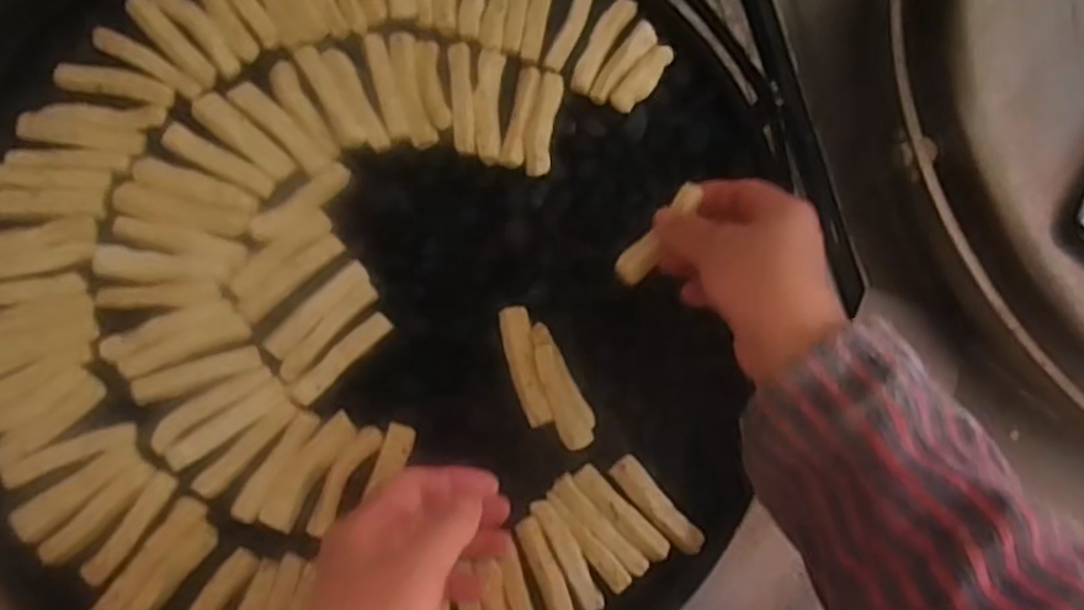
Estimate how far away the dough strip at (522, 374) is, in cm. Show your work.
Endpoints: (510, 307), (537, 428)
Actual size: about 7.8 cm
Size in the image = sqrt((537 - 510)^2 + (428 - 307)^2) = 124 px
Focal length: about 800 px
Distance = focal length * actual size / size in the image = 800 * 7.8 / 124 = 50.3 cm
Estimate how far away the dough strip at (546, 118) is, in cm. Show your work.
Endpoints: (553, 73), (532, 176)
Actual size: about 7.0 cm
Size in the image = sqrt((553 - 532)^2 + (176 - 73)^2) = 105 px
Distance = focal length * actual size / size in the image = 800 * 7.0 / 105 = 53.3 cm
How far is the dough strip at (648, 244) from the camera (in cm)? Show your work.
Endpoints: (702, 189), (620, 281)
Actual size: about 7.3 cm
Size in the image = sqrt((702 - 620)^2 + (281 - 189)^2) = 123 px
Distance = focal length * actual size / size in the image = 800 * 7.3 / 123 = 47.5 cm
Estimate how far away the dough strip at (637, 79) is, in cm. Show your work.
Endpoints: (672, 48), (615, 110)
Actual size: about 5.8 cm
Size in the image = sqrt((672 - 615)^2 + (110 - 48)^2) = 84 px
Distance = focal length * actual size / size in the image = 800 * 5.8 / 84 = 55.2 cm
